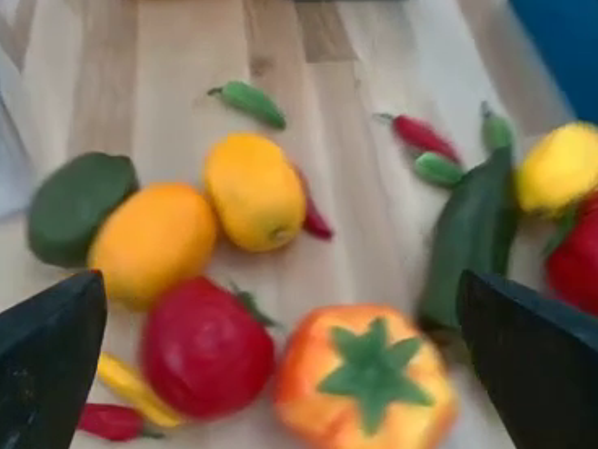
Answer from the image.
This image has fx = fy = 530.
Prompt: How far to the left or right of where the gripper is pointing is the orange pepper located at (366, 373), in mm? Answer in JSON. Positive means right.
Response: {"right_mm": 44}

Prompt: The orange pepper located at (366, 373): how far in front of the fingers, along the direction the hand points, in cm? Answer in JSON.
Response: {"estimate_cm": 8.6}

